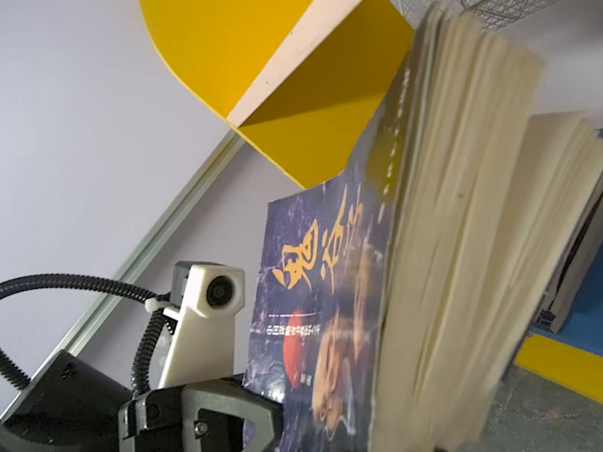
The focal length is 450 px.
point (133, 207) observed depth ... 747 millimetres
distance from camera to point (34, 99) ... 713 millimetres
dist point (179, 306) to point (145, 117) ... 496 millimetres
